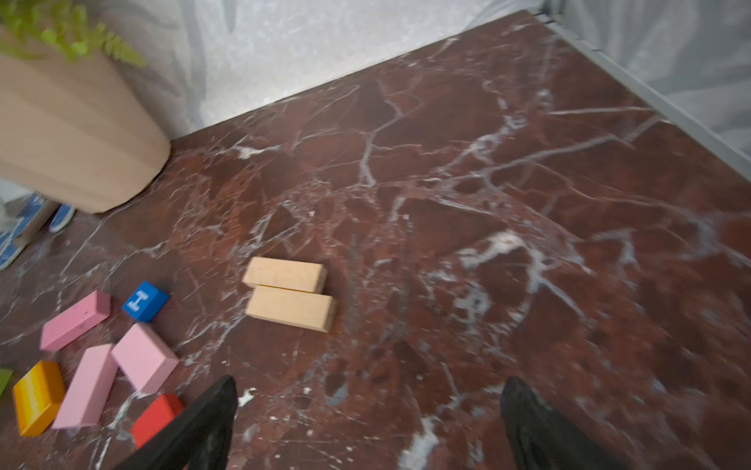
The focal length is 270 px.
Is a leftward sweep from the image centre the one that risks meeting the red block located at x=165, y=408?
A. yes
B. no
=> A
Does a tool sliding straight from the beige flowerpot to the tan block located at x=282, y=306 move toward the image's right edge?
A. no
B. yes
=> B
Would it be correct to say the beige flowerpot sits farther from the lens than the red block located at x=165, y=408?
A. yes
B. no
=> A
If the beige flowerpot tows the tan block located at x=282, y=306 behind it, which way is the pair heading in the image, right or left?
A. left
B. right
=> A
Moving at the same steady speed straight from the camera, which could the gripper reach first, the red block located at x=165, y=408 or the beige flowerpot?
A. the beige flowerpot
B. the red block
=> B
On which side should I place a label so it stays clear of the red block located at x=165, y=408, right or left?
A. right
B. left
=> A
